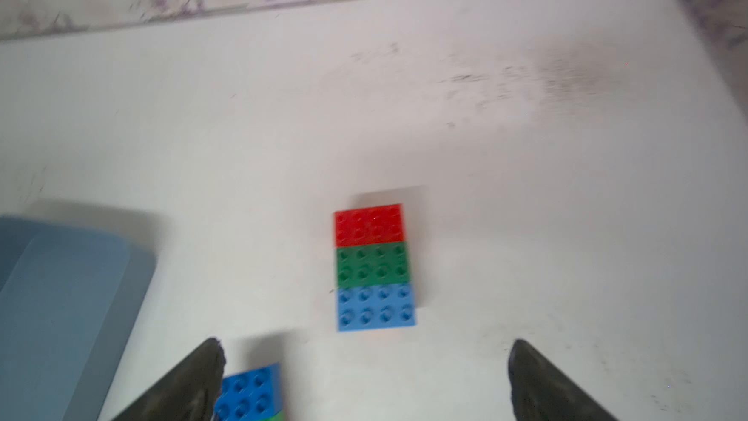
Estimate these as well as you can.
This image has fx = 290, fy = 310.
how far is the outer lego slab at column 374, row 269 off the gripper centerline, left or right? A rough figure will do. Tell me briefly.
1 centimeter to the right.
Tell me whether the jaws would still fall short of the outer lego slab at column 374, row 269 once pushed 20 centimeters along their axis. (yes/no)
no
